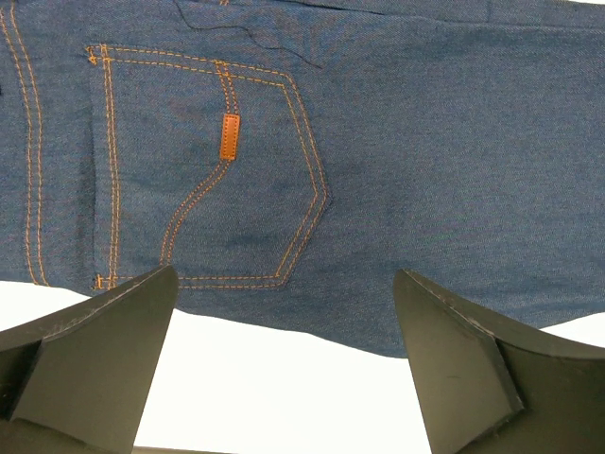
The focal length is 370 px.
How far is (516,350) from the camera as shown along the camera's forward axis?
0.221ft

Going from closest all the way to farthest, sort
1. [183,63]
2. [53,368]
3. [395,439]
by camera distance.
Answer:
[53,368]
[183,63]
[395,439]

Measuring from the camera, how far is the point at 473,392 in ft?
0.274

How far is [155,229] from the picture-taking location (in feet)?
0.858

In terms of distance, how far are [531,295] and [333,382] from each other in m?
0.168

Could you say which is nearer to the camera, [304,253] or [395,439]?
[304,253]

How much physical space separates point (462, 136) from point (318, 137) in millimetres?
101

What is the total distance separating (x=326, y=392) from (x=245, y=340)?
0.263ft

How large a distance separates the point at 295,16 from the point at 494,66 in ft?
0.451

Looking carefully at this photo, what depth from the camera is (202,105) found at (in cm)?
24.4

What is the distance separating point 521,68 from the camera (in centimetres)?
24.7

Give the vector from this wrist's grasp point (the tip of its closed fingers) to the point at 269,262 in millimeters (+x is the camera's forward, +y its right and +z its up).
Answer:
(121, -16, -5)

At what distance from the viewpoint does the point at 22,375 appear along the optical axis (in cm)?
6.7

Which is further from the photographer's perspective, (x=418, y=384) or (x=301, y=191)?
(x=301, y=191)

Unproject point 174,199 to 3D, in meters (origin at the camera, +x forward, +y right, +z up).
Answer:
(0.257, -0.087, 0.024)

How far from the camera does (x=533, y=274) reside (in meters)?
0.276

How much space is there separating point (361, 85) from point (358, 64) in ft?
0.043

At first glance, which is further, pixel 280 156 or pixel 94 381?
pixel 280 156

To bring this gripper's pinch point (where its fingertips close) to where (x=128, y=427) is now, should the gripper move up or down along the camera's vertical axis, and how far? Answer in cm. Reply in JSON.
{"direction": "down", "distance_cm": 4.1}

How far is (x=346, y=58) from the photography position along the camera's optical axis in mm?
241

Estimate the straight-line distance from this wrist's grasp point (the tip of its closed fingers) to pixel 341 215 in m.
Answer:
0.125

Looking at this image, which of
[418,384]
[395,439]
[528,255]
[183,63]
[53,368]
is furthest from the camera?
[395,439]

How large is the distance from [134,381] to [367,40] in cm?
23.3

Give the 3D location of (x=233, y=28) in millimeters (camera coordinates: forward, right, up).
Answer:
(234, -42, 130)

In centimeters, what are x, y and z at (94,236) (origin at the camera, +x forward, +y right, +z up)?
(26.1, -14.6, -0.3)

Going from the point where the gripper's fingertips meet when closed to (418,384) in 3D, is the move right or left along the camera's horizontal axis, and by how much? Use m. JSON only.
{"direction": "right", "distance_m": 0.045}

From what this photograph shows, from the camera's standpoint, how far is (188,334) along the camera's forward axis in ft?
0.922
